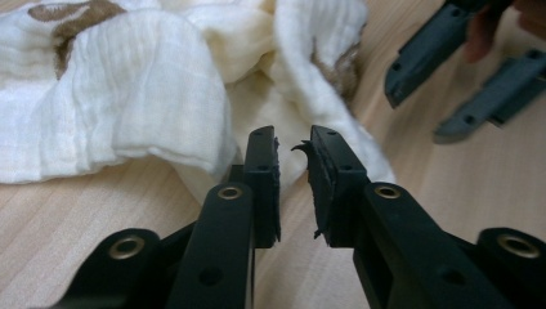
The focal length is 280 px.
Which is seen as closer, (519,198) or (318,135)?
(318,135)

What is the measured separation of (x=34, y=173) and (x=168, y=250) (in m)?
0.092

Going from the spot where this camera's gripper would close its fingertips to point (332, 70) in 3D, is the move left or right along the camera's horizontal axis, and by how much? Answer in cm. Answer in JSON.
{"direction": "right", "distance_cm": 1.8}

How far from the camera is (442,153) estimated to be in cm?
15.2

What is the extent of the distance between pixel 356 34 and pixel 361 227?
4.11 inches

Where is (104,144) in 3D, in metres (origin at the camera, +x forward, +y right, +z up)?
(0.113, -0.068, 0.004)

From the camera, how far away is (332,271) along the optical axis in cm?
11.8

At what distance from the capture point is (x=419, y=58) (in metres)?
0.111

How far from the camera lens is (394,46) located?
0.599ft

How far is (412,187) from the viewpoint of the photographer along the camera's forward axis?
14.1 cm

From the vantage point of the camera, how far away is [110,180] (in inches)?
4.70

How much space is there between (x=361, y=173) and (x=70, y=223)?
0.112 m

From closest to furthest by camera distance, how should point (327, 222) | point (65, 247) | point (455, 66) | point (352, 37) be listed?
point (327, 222) < point (65, 247) < point (352, 37) < point (455, 66)

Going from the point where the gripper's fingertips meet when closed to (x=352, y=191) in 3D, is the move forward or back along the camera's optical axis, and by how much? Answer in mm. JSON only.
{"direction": "back", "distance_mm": 37}

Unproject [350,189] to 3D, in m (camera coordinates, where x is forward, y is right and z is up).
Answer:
(0.074, 0.021, -0.009)

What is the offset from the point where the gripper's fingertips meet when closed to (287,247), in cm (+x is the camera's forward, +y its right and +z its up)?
(0.8, -0.4, -3.8)

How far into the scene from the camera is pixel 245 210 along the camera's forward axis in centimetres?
6.3

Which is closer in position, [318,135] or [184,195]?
[318,135]

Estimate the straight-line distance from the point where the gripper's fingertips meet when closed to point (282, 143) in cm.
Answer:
2.8

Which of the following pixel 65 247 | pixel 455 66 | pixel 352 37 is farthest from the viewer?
pixel 455 66

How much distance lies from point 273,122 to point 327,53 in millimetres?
42

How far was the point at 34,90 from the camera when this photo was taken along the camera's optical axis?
0.131 metres

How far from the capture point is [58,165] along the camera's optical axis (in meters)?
0.117

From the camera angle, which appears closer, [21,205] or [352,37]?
[21,205]

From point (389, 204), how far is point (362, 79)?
0.389ft

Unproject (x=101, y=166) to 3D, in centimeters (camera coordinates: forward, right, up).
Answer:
(11.8, -7.3, -0.5)

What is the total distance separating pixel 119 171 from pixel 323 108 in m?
0.091
